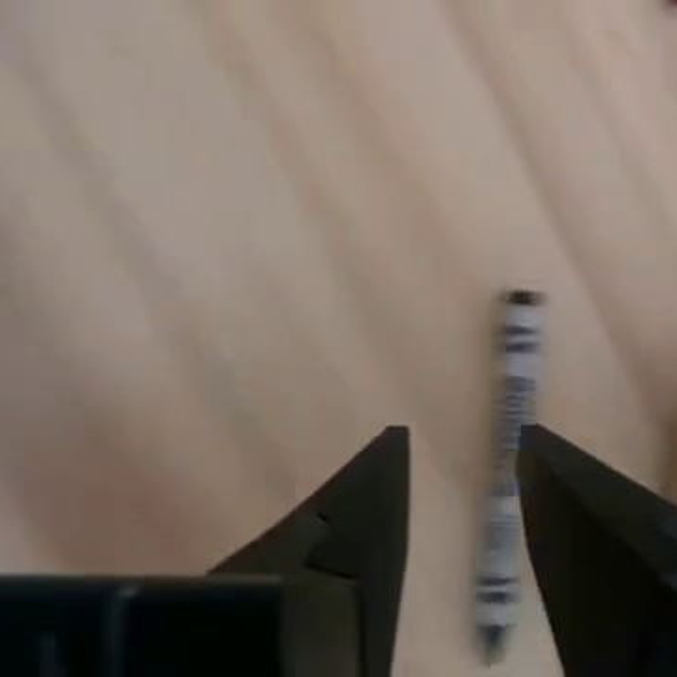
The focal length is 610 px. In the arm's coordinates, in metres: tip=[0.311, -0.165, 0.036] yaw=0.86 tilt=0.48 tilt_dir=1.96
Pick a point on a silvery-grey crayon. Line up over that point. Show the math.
Silvery-grey crayon: pixel (514, 377)
Spot straight below the gripper: (416, 427)
Gap right in the image ≈ 0.026 m
Gap up in the image ≈ 0.013 m
Image right, in the arm's axes = (cos(yaw), sin(yaw)) = (cos(0.86), sin(0.86)) = (0.652, 0.758)
Image up, in the arm's axes = (-sin(yaw), cos(yaw)) = (-0.758, 0.652)
Move = gap right · image right + gap up · image up = 0.026 · (0.652, 0.758) + 0.013 · (-0.758, 0.652) = (0.007, 0.028) m
Goal = tip + move = (0.311, -0.165) + (0.007, 0.028) = (0.318, -0.137) m
Distance to move = √(0.007² + 0.028²) = 0.029 m
Lined up before the move (within 0.02 m)? 0.029 ≥ 0.02, so no
